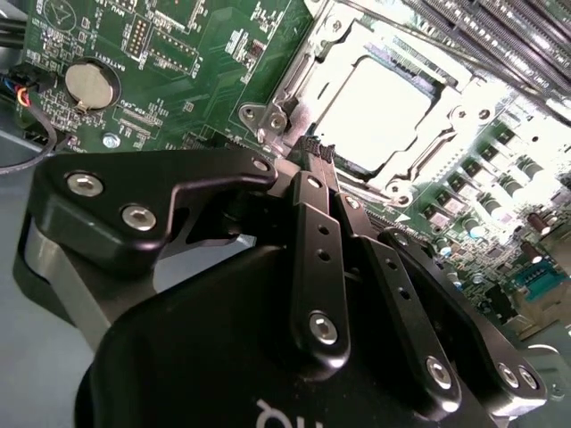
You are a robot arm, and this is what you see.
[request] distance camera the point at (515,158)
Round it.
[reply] It's about 18 centimetres away.
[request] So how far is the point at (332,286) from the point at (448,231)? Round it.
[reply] Approximately 15 centimetres.
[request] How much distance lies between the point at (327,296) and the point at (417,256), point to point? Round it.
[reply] Around 6 centimetres, point to point.
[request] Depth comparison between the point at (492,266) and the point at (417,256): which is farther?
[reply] That would be the point at (492,266).
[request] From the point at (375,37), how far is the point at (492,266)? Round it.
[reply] Just about 16 centimetres.
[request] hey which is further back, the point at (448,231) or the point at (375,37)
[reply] The point at (448,231) is further away.
